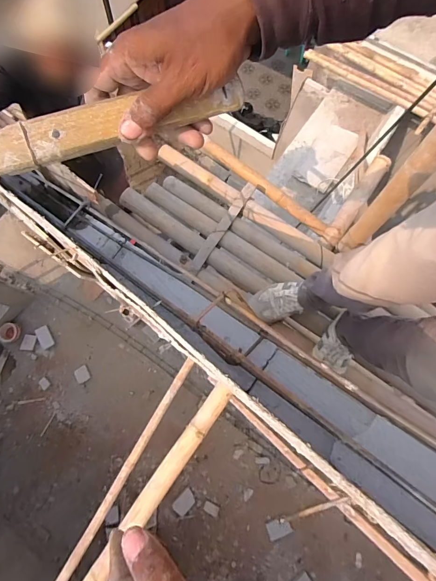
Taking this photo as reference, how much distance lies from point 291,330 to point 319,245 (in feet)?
1.016

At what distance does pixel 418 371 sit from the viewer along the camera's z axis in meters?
0.696

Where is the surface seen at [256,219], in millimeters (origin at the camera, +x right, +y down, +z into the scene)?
(128, -251, 1185)

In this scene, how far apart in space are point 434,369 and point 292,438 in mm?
465

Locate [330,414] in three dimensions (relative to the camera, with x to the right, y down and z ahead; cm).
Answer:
(13.1, 13.9, 46.3)

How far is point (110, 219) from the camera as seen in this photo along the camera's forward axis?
115.0 cm

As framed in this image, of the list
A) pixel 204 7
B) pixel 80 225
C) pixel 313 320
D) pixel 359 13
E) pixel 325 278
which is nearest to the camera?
pixel 204 7

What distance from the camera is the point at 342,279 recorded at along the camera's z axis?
702mm

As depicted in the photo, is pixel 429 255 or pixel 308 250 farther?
pixel 308 250

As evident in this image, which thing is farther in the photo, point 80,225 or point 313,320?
point 313,320

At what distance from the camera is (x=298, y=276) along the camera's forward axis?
1.187 metres

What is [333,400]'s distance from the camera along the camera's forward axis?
18.75 inches

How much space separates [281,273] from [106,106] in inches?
39.14

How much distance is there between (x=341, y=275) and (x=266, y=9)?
22.08 inches

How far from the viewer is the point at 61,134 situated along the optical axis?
0.783 feet

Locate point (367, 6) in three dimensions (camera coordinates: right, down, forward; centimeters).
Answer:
(10.7, -20.2, 22.4)

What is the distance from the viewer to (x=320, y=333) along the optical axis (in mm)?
1145

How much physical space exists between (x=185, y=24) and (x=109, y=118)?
8.6 cm

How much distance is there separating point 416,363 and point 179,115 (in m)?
0.651

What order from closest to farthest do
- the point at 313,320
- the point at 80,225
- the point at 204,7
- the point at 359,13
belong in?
the point at 204,7, the point at 359,13, the point at 80,225, the point at 313,320

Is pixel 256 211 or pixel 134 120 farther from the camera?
pixel 256 211

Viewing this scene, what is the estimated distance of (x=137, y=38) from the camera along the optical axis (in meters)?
0.207

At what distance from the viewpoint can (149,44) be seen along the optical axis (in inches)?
8.13
